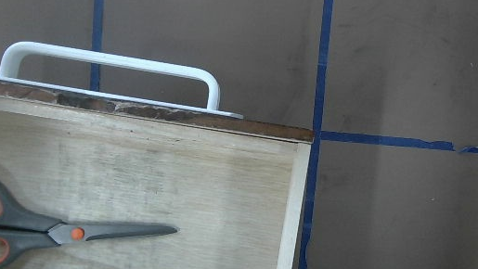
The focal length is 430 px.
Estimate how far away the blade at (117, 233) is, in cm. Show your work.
Actual span ≈ 9.2 cm
Edge pixels: (48, 233), (167, 233)
Apparent span = 167 − 48 = 119 px
Depth = focal length × actual span / apparent span = 430 × 9.2 / 119 = 33.2 cm
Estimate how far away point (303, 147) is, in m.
0.316
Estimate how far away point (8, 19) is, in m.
0.460
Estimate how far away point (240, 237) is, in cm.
35.7
